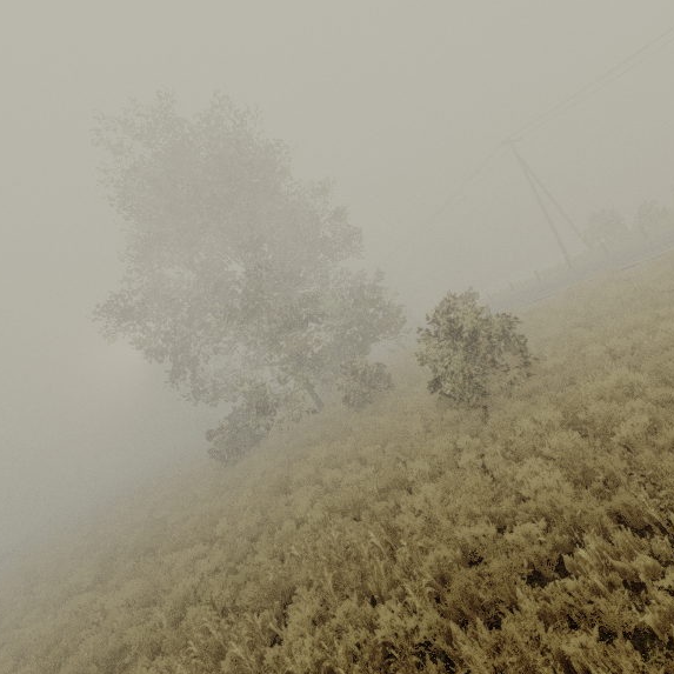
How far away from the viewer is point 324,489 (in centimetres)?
1113

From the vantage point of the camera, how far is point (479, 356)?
11.3 metres

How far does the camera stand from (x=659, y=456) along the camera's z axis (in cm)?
517

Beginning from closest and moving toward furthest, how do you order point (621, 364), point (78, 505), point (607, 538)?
point (607, 538)
point (621, 364)
point (78, 505)

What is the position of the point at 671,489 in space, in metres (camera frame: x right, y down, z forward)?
(3.99, 1.83, 4.45)

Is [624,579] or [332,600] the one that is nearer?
[624,579]

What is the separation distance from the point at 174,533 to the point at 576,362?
14.7 m

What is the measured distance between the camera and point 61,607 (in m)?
12.6

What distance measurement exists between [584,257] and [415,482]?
29047 millimetres

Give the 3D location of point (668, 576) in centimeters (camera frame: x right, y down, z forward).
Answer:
(322, 233, 362)

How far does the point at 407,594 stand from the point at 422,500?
1.85m

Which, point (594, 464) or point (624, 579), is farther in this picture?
point (594, 464)

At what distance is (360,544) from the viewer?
6.73 meters

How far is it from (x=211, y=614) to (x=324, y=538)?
7.52 feet

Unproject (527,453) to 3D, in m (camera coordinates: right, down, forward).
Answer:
(3.63, 2.22, 7.13)

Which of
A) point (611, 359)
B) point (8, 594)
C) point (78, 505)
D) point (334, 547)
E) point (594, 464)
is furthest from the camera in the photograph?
point (78, 505)

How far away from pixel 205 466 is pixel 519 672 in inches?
979

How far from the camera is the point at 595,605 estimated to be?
3.76m

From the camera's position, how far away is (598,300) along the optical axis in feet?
50.7
